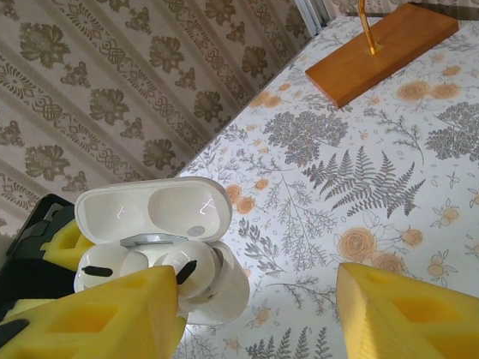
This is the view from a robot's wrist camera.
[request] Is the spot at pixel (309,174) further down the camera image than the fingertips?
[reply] no
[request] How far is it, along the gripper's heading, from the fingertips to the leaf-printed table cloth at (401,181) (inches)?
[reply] 10.5 in
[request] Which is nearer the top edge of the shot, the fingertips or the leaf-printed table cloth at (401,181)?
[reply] the leaf-printed table cloth at (401,181)
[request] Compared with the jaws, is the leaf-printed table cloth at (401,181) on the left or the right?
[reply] right
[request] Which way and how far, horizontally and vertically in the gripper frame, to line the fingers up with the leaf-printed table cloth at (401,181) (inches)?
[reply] 6.8 in right, 4.8 in down
